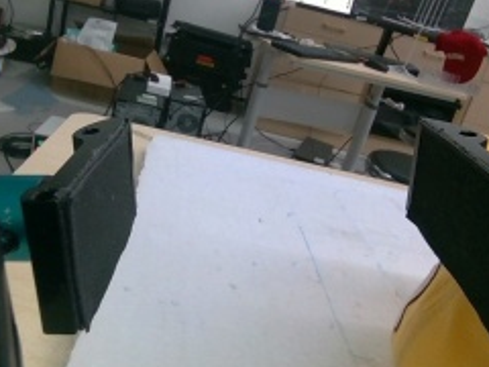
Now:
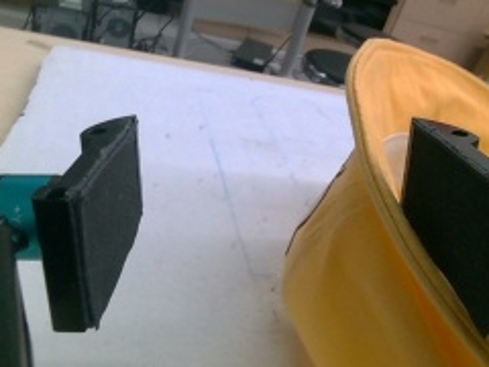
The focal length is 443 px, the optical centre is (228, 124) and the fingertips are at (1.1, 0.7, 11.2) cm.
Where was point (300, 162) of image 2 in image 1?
[386, 253]
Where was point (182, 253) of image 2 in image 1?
[285, 329]
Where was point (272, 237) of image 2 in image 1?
[366, 322]
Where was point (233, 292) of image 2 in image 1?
out of view
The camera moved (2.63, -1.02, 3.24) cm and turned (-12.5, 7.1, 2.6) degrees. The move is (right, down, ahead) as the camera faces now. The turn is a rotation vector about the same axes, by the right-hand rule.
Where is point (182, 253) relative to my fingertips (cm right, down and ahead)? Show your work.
Match in image 1: (285, 329)
Lens distortion: small
Without the rotation = (285, 329) rotated by (12.5, -7.1, -2.6) degrees = (234, 218)
Parallax in x = 234 - 182 = 52 px
Pixels from centre = 234 - 228 = 6 px
Depth = (focal length * move right - pixels from centre * move ahead) / parallax = (443 * 2.63 - 6 * 3.24) / 52 = (1165.09 - 19.44) / 52 = 1145.65 / 52 = 22.0 cm
Right of the camera = (x - centre x) * depth / focal length = (182 - 228) * 22.0 / 443 = -2.3 cm
Down from the camera = (y - centre y) * depth / focal length = (253 - 124) * 22.0 / 443 = 6.4 cm
Offset = (right, down, depth) - fingertips = (-2.3, 6.4, 22.0) - (1.1, 0.7, 11.2) = (-3.4, 5.7, 10.8) cm
Between the fingers? no
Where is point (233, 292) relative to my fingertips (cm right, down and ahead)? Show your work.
Match in image 1: out of view, so can't triangulate
Estimated depth: about 20.6 cm
Right of the camera = (x - centre x) * depth / focal length = (233 - 228) * 20.6 / 443 = 0.2 cm
Down from the camera = (y - centre y) * depth / focal length = (292 - 124) * 20.6 / 443 = 7.8 cm
Offset = (right, down, depth) - fingertips = (0.2, 7.8, 20.6) - (1.1, 0.7, 11.2) = (-0.9, 7.1, 9.4) cm
Between the fingers? no
